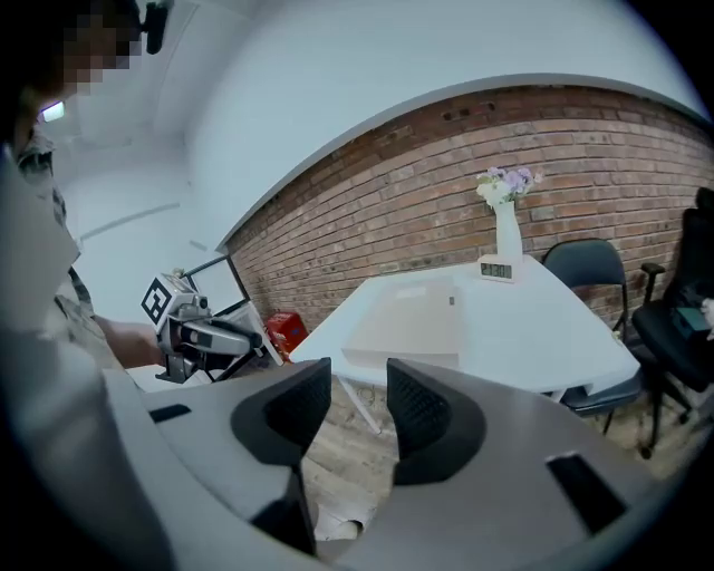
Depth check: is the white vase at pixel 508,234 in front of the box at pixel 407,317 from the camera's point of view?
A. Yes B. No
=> B. No
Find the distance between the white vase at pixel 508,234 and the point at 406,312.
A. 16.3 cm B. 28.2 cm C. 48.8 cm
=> C. 48.8 cm
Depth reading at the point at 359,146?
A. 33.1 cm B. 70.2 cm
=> B. 70.2 cm
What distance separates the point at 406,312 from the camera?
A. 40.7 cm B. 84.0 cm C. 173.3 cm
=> A. 40.7 cm
